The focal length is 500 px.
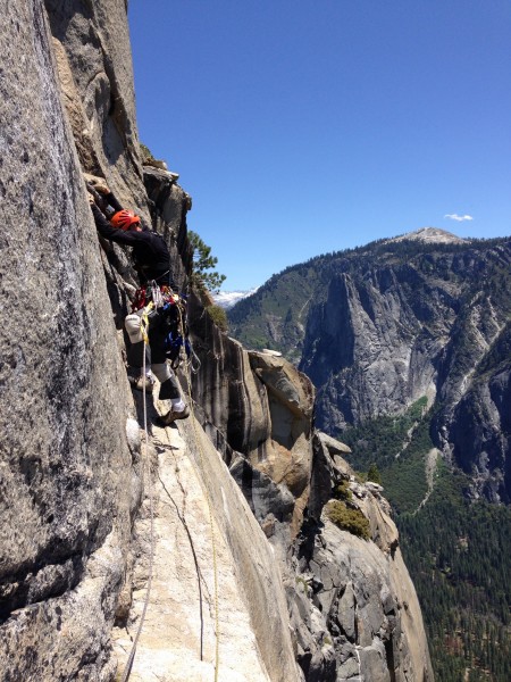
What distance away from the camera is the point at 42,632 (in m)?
3.95

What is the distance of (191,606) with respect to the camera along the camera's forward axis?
21.7 ft

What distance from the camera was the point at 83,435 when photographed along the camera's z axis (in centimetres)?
509

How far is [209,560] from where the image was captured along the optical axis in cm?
752

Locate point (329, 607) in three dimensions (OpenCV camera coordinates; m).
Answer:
(3.66, 13.11, 24.38)

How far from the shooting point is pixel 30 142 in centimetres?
422

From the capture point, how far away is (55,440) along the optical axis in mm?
4395

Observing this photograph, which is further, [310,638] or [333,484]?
[333,484]

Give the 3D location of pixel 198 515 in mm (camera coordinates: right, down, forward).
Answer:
(-932, 2833, 8047)

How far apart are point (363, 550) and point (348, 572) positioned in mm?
2949

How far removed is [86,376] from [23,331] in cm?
146

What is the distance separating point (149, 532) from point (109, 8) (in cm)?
1179

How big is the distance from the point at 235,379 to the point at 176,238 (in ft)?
22.5

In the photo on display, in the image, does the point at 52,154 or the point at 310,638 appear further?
the point at 310,638

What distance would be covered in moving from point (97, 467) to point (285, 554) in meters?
20.0

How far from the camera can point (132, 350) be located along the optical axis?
9.53 m

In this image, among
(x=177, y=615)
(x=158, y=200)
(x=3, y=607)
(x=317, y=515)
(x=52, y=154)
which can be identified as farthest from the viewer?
(x=317, y=515)

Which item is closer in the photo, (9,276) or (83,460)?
(9,276)

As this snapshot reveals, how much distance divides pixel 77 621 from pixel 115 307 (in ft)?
20.4

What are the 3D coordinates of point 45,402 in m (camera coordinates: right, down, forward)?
(-1.80, 0.53, 4.25)

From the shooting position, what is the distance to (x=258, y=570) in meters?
10.3

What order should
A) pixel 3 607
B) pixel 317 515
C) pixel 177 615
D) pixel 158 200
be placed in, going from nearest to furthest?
pixel 3 607, pixel 177 615, pixel 158 200, pixel 317 515

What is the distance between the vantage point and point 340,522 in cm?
3066
